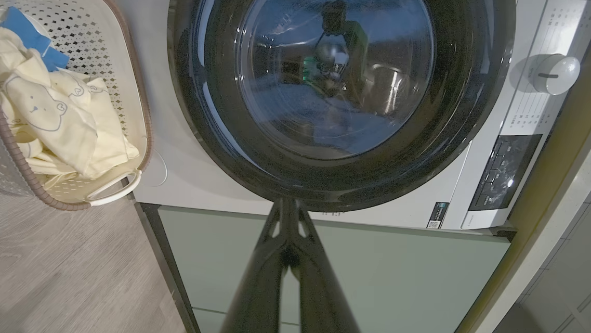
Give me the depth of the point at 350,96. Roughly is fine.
approx. 0.43 meters
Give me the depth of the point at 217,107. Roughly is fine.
approx. 0.43 meters
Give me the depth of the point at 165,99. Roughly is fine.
approx. 0.47 meters
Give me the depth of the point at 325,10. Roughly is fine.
approx. 0.39 meters
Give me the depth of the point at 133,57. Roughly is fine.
approx. 0.43 meters
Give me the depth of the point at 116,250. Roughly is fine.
approx. 0.59 meters
